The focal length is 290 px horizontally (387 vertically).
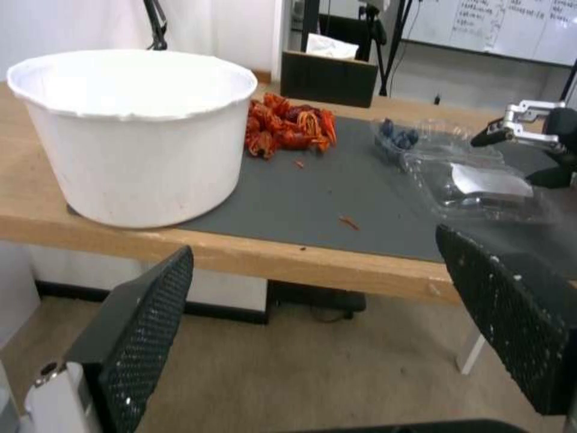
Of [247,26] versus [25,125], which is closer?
[25,125]

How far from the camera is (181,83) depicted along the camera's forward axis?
1.304 feet

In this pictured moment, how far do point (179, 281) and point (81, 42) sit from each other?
0.978 meters

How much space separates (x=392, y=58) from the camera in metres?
2.401

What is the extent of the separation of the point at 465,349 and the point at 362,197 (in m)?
1.082

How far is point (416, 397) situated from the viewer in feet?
3.520

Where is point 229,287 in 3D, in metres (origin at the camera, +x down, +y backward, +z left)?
(0.199, -1.185, 0.231)

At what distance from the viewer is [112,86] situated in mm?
360

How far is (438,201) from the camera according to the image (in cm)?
38.3

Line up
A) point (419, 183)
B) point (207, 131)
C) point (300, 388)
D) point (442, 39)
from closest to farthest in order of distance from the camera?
point (207, 131) < point (419, 183) < point (300, 388) < point (442, 39)

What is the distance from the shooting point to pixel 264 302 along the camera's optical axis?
1200mm

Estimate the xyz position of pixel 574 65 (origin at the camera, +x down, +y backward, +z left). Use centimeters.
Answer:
(-104.4, -256.0, -254.7)

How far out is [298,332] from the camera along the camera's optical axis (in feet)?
4.010

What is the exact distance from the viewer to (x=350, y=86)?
0.703 m

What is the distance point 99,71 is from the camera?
0.346 m

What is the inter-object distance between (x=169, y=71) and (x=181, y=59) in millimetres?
19

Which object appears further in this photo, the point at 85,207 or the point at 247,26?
the point at 247,26

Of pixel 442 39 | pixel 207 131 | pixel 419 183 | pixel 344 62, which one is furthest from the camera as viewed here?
pixel 442 39

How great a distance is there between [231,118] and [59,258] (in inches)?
51.11

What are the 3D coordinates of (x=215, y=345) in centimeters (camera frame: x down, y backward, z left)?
(36.1, -113.6, 27.8)

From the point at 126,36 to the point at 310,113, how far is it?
24.77 inches

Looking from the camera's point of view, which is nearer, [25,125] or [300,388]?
[25,125]

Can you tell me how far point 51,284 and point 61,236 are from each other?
125.6 centimetres
